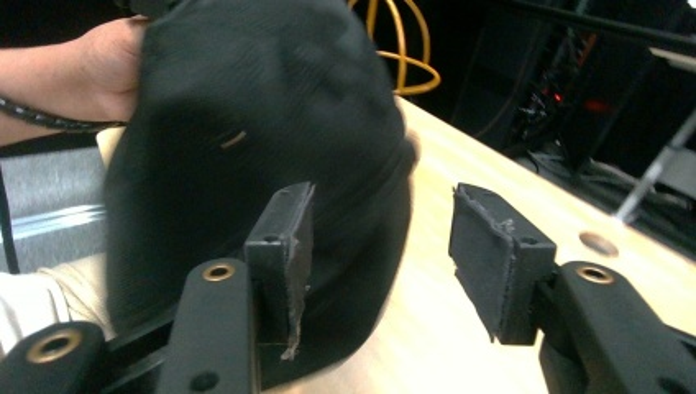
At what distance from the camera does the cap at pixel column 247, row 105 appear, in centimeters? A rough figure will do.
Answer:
Roughly 13 centimeters from the viewpoint.
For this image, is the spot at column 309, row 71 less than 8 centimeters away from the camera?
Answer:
No
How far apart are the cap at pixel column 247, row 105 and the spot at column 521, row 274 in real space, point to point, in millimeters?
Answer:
They're about 108 millimeters apart.
